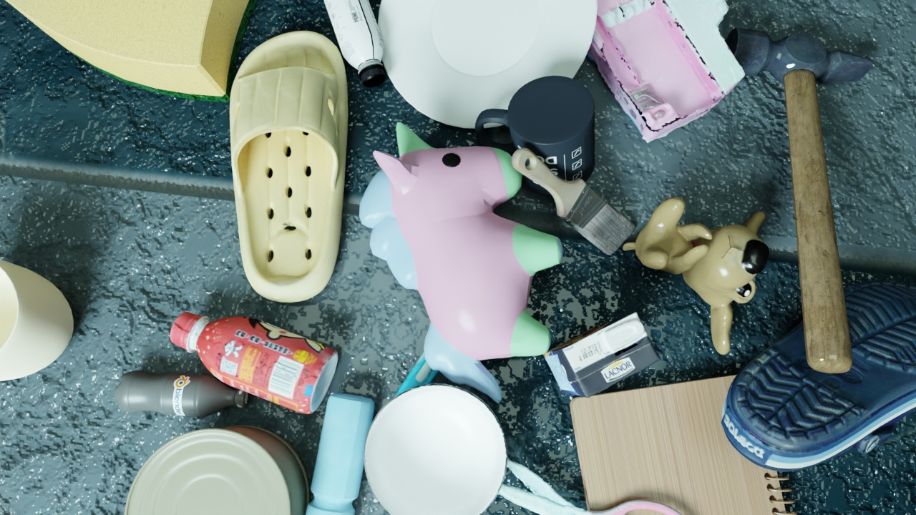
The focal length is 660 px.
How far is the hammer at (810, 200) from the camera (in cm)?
54.6
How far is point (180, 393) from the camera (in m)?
0.551
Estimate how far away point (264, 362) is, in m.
0.531
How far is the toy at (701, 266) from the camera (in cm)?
55.4
